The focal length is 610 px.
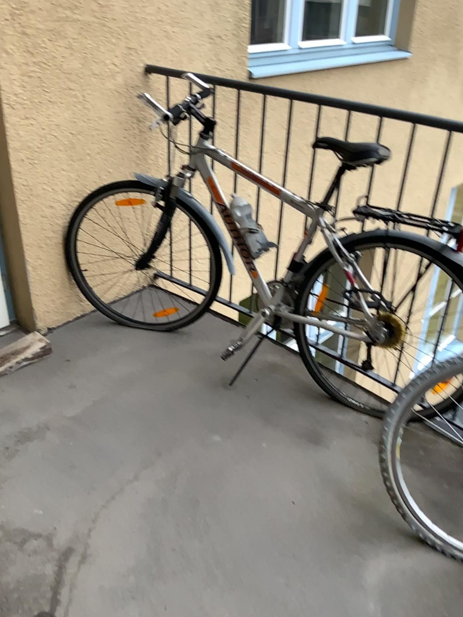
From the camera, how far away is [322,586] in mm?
1557

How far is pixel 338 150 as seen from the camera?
6.67 feet

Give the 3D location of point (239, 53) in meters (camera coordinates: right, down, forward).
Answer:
(0.04, -1.29, 3.07)

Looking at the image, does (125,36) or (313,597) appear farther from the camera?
(125,36)

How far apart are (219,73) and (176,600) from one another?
2.40m

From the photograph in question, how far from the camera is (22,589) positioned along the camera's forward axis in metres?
1.53

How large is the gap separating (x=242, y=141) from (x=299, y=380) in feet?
4.57

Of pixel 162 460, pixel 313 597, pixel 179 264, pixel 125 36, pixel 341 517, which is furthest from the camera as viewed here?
pixel 179 264

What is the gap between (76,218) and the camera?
2.51 m

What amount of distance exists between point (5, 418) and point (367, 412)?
130 cm

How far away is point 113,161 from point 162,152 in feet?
0.92

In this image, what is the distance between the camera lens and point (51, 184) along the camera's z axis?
2470 mm

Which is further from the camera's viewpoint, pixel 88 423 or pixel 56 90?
pixel 56 90

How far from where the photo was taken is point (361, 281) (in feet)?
7.09

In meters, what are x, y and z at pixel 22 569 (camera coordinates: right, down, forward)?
(-0.55, 0.69, 1.59)

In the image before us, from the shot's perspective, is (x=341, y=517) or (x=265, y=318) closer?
(x=341, y=517)

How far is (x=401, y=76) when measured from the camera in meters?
4.41

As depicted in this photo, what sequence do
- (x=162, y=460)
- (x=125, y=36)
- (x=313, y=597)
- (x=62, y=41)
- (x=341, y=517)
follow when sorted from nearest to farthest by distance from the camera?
(x=313, y=597), (x=341, y=517), (x=162, y=460), (x=62, y=41), (x=125, y=36)

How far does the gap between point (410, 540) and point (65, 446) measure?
112 cm

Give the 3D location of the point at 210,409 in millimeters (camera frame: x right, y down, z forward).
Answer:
(-75, 369, 2200)

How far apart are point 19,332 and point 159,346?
2.06 feet

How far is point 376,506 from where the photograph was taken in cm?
180

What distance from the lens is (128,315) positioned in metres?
2.75
